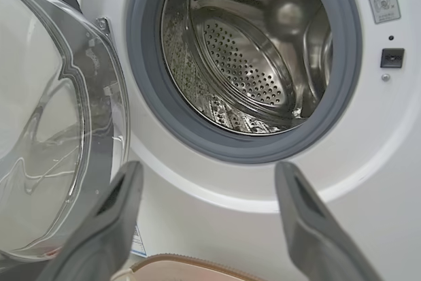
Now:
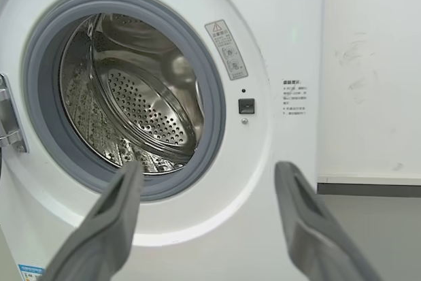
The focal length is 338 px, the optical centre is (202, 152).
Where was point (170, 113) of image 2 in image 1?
[268, 70]
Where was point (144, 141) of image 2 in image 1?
[237, 99]
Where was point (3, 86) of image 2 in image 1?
[106, 31]
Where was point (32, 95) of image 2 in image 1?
[135, 42]
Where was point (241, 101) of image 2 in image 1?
[385, 51]
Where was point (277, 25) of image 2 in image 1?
out of view
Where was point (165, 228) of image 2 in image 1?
[266, 195]
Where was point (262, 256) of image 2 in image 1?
[380, 240]
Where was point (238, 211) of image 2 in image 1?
[359, 185]
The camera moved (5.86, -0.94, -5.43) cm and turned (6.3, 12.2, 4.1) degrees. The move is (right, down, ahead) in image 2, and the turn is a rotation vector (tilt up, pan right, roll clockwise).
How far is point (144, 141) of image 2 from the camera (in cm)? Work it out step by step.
In image 1: (237, 99)
Lens distortion: small
Without the rotation = (237, 99) rotated by (-6.3, -12.2, -4.1) degrees = (162, 137)
Shift in x = 162 - 144 = 18 px
Pixels from centre = 162 - 202 = -40 px
Depth = (focal length * move right - pixels from centre * move ahead) / shift = (338 * 5.86 - (-40) * (-5.43)) / 18 = (1980.68 - 217.2) / 18 = 1763.48 / 18 = 98.0 cm
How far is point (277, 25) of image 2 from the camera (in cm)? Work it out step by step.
In image 1: out of view, so can't triangulate
Estimated depth ≈ 40.5 cm
